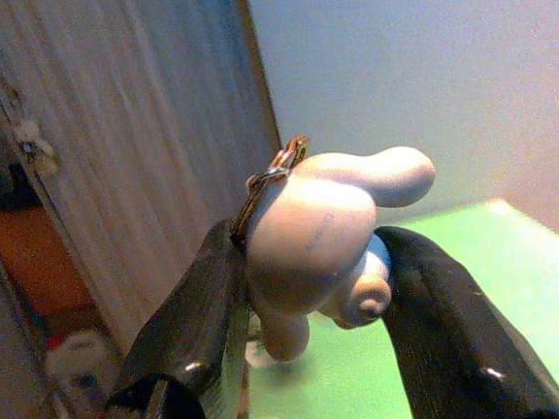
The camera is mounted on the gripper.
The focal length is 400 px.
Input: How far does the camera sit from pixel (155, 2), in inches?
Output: 28 in
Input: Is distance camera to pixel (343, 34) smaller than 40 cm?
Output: No
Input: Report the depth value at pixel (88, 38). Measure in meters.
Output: 0.73 m
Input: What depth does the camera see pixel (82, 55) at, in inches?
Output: 29 in
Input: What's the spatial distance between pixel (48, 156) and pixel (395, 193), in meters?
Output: 0.88 m
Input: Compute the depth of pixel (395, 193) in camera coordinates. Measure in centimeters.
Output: 8 cm
